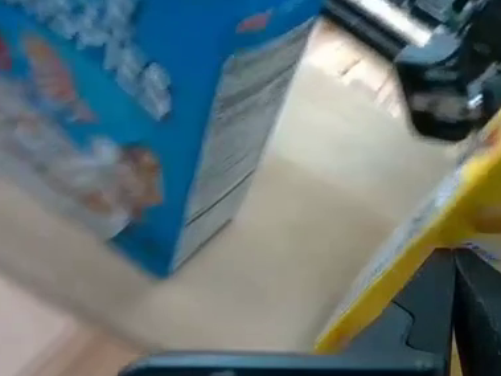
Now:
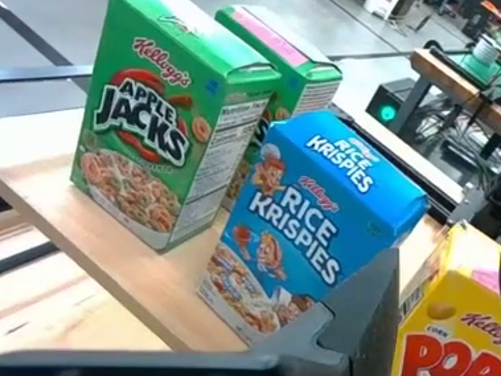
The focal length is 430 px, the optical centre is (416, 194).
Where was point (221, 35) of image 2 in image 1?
out of view
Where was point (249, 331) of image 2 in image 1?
[84, 216]
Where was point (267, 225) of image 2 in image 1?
[23, 18]
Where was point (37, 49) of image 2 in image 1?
out of view
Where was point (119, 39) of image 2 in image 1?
out of view
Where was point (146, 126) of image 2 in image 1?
out of view
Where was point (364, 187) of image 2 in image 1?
out of view
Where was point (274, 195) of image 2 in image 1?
out of view
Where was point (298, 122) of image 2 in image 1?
out of view
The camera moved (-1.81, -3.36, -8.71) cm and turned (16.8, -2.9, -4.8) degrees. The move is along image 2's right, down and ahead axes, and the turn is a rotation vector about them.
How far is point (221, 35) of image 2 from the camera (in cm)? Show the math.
In image 1: out of view, so can't triangulate
Estimated depth ≈ 21.3 cm
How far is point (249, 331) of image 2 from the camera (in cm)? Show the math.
In image 1: (84, 216)
Lens distortion: small
Without the rotation = (84, 216) rotated by (-16.8, 2.9, 4.8) degrees = (96, 316)
Shift in x = 96 − 249 = -153 px
Pixels from centre = 96 − 416 = -320 px
Depth = (focal length × move right − pixels from centre × move ahead) / shift = (430 × (-1.81) − (-320) × (-8.71)) / (-153) = (-778.3 − 2787.2) / (-153) = -3565.5 / (-153) = 23.3 cm
